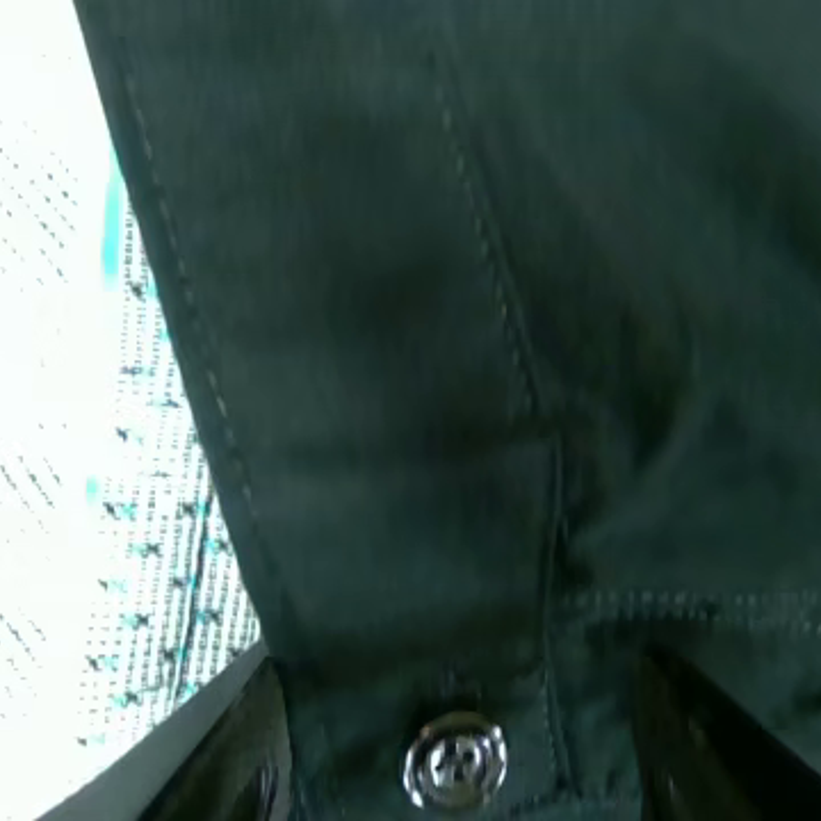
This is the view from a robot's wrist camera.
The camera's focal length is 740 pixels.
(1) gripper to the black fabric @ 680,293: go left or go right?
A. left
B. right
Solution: B
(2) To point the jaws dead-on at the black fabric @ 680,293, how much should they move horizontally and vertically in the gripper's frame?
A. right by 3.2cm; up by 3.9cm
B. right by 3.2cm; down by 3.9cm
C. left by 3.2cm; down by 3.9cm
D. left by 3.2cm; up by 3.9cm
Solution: A
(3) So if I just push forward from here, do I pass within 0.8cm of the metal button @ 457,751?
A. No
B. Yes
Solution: A
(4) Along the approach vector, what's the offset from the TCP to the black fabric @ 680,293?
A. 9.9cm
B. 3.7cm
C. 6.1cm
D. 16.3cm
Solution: B
